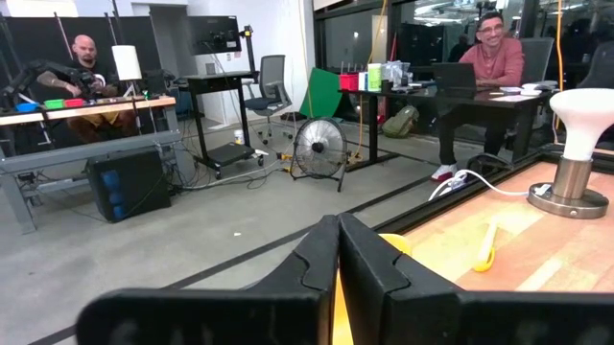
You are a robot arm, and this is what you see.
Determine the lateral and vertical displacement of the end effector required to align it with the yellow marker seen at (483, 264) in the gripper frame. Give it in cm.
right by 19.3 centimetres; down by 16.7 centimetres
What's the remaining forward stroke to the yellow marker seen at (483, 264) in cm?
roughly 21.0 centimetres
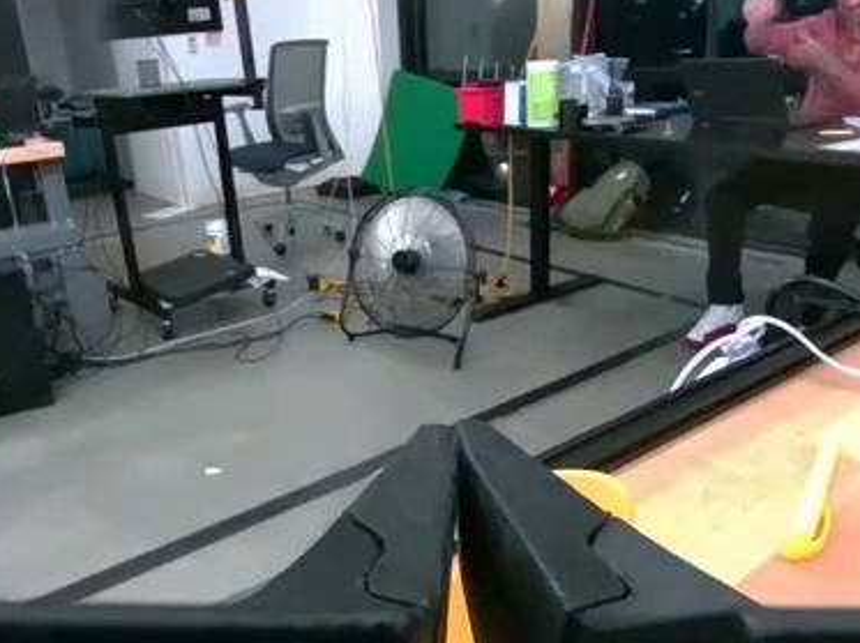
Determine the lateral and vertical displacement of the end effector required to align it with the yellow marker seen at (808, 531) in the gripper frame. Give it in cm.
right by 19.8 centimetres; down by 16.5 centimetres
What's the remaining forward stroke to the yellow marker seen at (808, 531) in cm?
roughly 21.7 centimetres
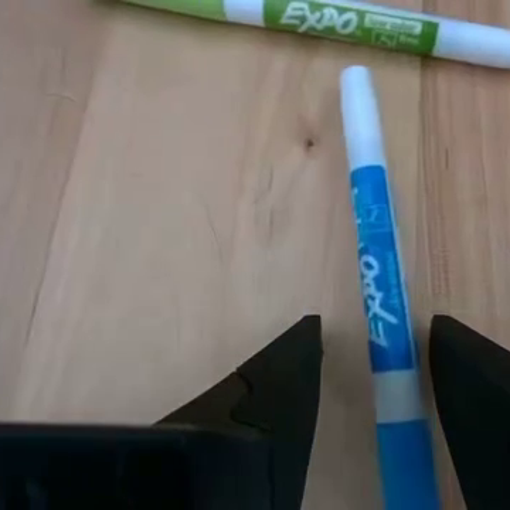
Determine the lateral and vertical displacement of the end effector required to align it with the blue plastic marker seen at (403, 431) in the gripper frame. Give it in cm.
right by 0.7 centimetres; down by 1.3 centimetres
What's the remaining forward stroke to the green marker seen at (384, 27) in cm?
roughly 4.3 centimetres
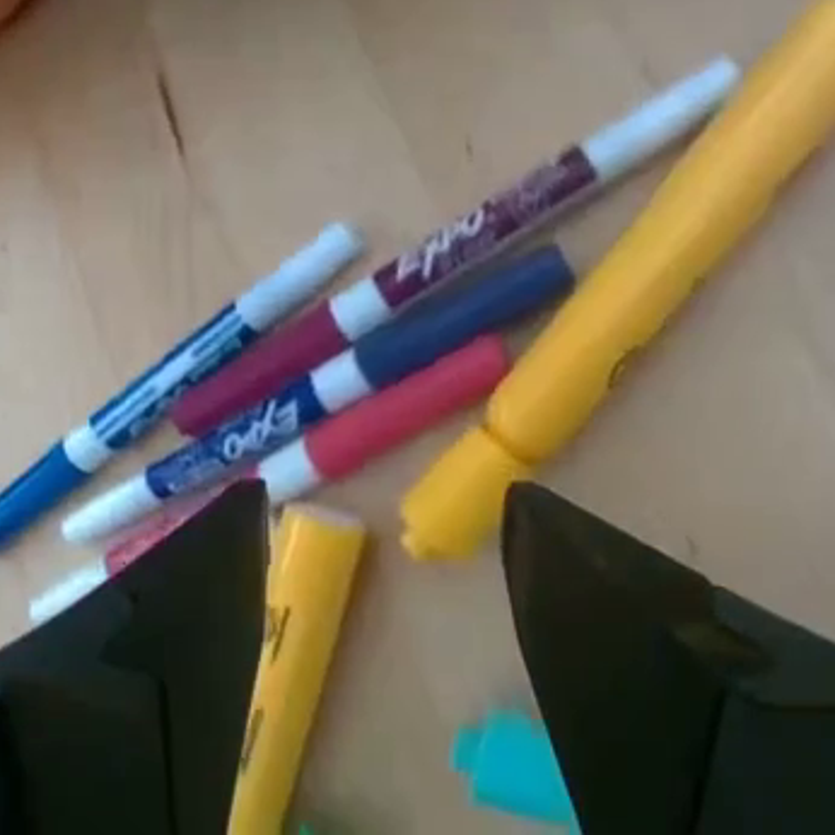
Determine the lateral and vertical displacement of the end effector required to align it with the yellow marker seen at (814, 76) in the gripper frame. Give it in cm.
right by 8.0 centimetres; up by 6.2 centimetres
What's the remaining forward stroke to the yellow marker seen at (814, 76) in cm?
roughly 5.9 centimetres
